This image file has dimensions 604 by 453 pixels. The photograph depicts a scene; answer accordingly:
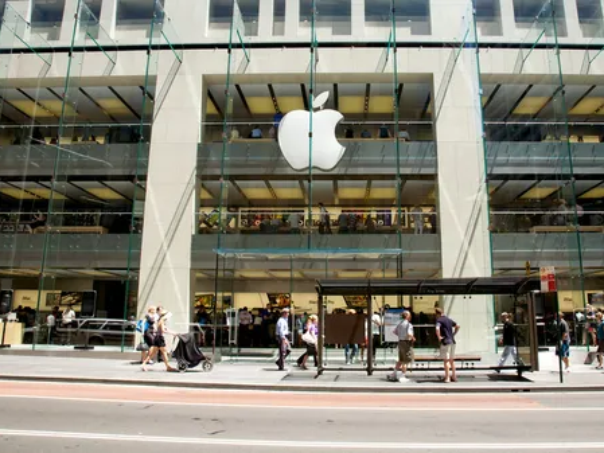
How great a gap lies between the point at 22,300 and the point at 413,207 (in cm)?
1690

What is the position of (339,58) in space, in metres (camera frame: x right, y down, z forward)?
(1.63, -7.20, 21.31)

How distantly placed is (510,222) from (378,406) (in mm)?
13347

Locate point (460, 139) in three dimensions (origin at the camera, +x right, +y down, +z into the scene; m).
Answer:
(6.55, -3.61, 20.13)

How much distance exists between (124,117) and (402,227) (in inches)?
627

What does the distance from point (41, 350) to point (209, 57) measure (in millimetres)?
13209

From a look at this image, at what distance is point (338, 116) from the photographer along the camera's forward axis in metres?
20.8

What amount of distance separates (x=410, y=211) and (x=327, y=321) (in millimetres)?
8782

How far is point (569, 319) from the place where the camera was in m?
18.7

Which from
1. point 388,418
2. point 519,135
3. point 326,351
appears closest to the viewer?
point 388,418

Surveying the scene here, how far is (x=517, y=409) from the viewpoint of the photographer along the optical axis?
834cm

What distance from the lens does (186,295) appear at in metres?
19.9

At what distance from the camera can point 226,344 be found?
1861 centimetres

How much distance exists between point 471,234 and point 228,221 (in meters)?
9.73

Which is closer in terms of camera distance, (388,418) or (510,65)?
(388,418)

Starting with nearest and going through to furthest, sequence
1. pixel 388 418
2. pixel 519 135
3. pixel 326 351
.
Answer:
pixel 388 418
pixel 326 351
pixel 519 135

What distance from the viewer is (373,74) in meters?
21.2

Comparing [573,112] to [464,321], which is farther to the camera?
[573,112]

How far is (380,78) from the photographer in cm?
2153

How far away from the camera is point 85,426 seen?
704 cm

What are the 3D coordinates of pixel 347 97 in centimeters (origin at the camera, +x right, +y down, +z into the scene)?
(221, -617, 2376)

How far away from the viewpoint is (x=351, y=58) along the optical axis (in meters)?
21.3

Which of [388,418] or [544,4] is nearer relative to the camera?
[388,418]
